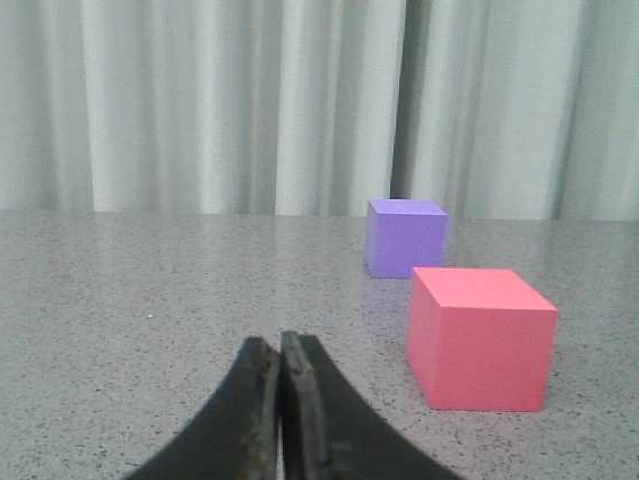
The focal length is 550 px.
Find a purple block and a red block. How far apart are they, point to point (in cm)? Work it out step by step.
Purple block: pixel (406, 229), depth ≈ 47.9 cm
Red block: pixel (482, 327), depth ≈ 28.4 cm
Offset across the image ≈ 5.7 cm
Depth offset = 47.9 - 28.4 = 19.5 cm
Total distance = sqrt(offset across the image^2 + depth offset^2) = sqrt(5.7^2 + 19.5^2) = 20.3 cm
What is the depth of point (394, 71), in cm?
65.7
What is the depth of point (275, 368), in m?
0.10
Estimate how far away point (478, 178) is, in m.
0.72
